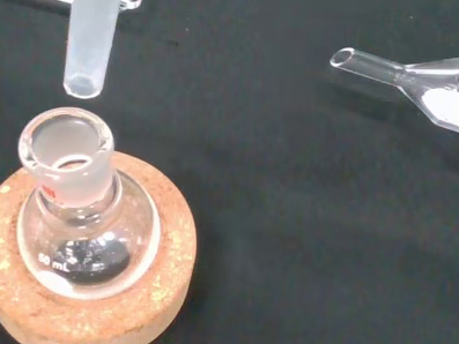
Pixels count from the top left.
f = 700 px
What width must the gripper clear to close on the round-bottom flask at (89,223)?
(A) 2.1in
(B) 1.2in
A

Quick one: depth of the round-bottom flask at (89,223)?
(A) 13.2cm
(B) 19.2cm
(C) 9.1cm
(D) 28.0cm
D

